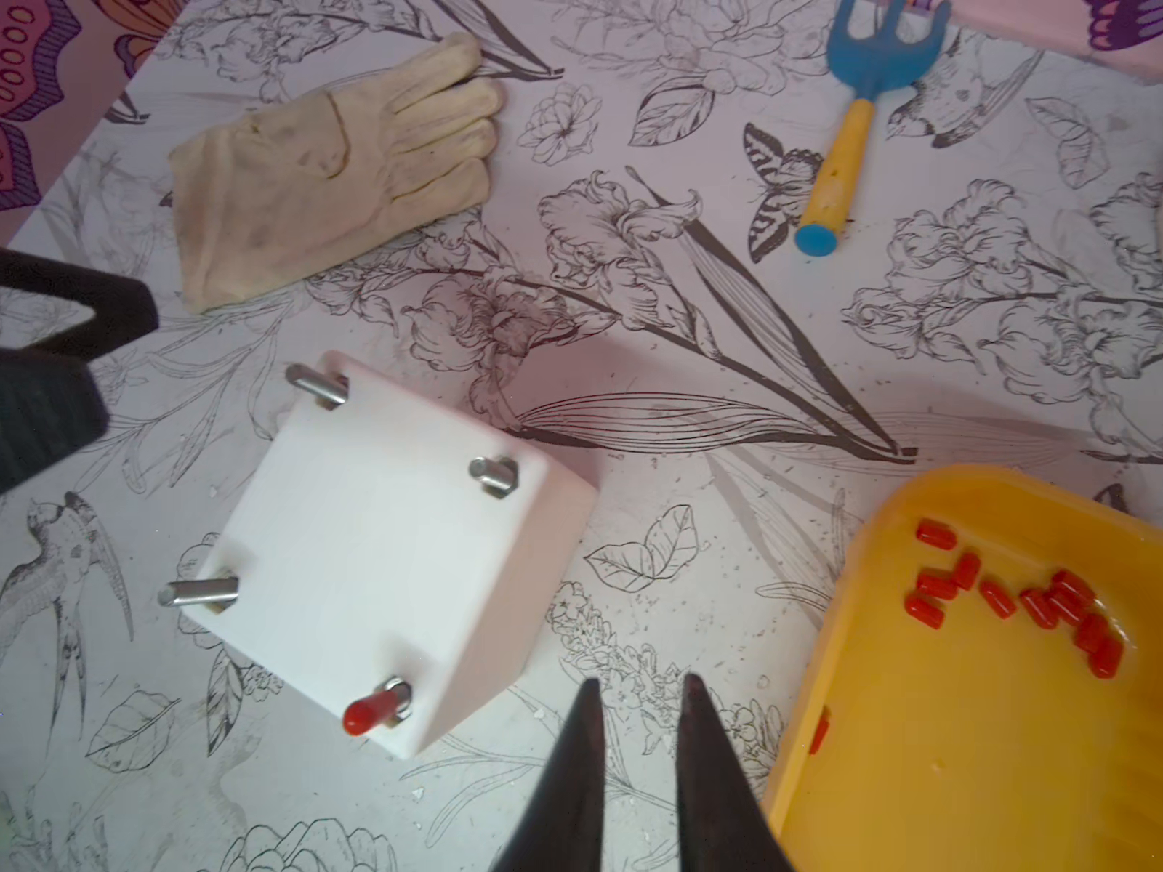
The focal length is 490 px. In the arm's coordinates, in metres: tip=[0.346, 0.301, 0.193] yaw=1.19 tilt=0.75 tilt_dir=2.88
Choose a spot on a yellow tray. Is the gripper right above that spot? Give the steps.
Yellow tray: pixel (996, 761)
Going straight down, the gripper lands at: (676, 625)
Offset right in the image ≈ 0.154 m
Offset up in the image ≈ -0.057 m
Image right, in the arm's axes = (cos(yaw), sin(yaw)) = (cos(1.19), sin(1.19)) = (0.372, 0.928)
Image up, in the arm's axes = (-sin(yaw), cos(yaw)) = (-0.928, 0.372)
Move = offset right × image right + offset up × image up = 0.154 × (0.372, 0.928) + (-0.057) × (-0.928, 0.372) = (0.110, 0.122) m
New position = tip + move = (0.346, 0.301) + (0.110, 0.122) = (0.456, 0.423) m
Length of the move = √(0.110² + 0.122²) = 0.164 m
Lined up (within 0.02 m)? 0.164 ≥ 0.02, so no
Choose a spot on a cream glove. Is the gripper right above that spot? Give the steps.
Cream glove: pixel (303, 183)
Going straight down, the gripper lands at: (676, 625)
Offset right in the image ≈ -0.261 m
Offset up in the image ≈ 0.275 m
Image right, in the arm's axes = (cos(yaw), sin(yaw)) = (cos(1.19), sin(1.19)) = (0.372, 0.928)
Image up, in the arm's axes = (-sin(yaw), cos(yaw)) = (-0.928, 0.372)
Move = offset right × image right + offset up × image up = -0.261 × (0.372, 0.928) + 0.275 × (-0.928, 0.372) = (-0.352, -0.140) m
New position = tip + move = (0.346, 0.301) + (-0.352, -0.140) = (-0.006, 0.161) m
Length of the move = √((-0.352)² + (-0.140)²) = 0.379 m
Lined up (within 0.02 m)? 0.379 ≥ 0.02, so no
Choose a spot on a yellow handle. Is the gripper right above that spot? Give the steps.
Yellow handle: pixel (831, 198)
Going straight down, the gripper lands at: (676, 625)
Offset right in the image ≈ 0.095 m
Offset up in the image ≈ 0.222 m
Image right, in the arm's axes = (cos(yaw), sin(yaw)) = (cos(1.19), sin(1.19)) = (0.372, 0.928)
Image up, in the arm's axes = (-sin(yaw), cos(yaw)) = (-0.928, 0.372)
Move = offset right × image right + offset up × image up = 0.095 × (0.372, 0.928) + 0.222 × (-0.928, 0.372) = (-0.171, 0.171) m
New position = tip + move = (0.346, 0.301) + (-0.171, 0.171) = (0.175, 0.472) m
Length of the move = √((-0.171)² + 0.171²) = 0.242 m
Lined up (within 0.02 m)? 0.242 ≥ 0.02, so no
